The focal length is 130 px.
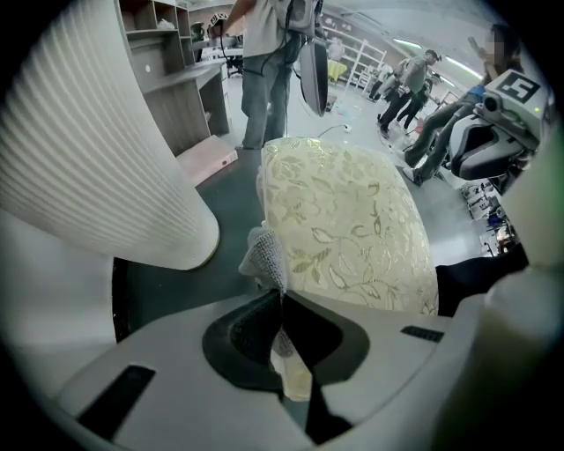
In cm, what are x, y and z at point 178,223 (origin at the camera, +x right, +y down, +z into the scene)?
(-23.6, -0.3, 26.7)

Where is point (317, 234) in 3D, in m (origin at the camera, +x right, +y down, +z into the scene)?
(0.037, 0.010, 0.129)

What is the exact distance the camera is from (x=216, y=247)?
50.3cm

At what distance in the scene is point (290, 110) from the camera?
155.7cm

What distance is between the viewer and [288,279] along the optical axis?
11.7 centimetres

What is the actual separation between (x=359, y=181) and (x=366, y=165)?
37 millimetres

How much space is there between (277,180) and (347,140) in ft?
6.042

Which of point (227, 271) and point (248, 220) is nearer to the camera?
point (227, 271)

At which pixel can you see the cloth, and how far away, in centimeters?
[266, 256], 11.4 centimeters

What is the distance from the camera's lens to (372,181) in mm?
151

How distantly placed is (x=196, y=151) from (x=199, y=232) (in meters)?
0.548

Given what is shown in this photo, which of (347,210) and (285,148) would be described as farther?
(285,148)

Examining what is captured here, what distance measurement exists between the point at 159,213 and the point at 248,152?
2.125 ft

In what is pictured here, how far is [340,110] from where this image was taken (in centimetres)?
178.7

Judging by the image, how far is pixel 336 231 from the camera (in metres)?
0.130

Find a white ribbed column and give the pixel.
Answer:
(98, 151)

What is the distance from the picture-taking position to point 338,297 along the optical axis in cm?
11.4

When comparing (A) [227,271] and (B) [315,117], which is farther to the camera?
(B) [315,117]

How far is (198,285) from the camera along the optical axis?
451 mm
